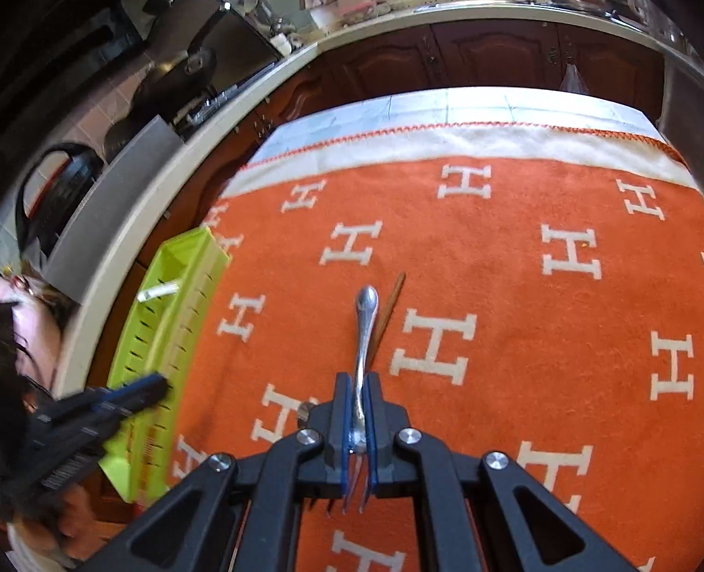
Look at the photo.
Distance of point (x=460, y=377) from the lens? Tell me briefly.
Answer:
I'd say 14.8 centimeters.
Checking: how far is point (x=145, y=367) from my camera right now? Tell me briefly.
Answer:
It's about 27.7 centimeters away.
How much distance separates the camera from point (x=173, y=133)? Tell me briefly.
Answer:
I'd estimate 40.7 centimeters.
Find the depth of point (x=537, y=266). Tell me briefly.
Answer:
16.0 centimeters, roughly.
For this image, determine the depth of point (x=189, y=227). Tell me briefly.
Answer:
Estimated at 44.2 centimeters.
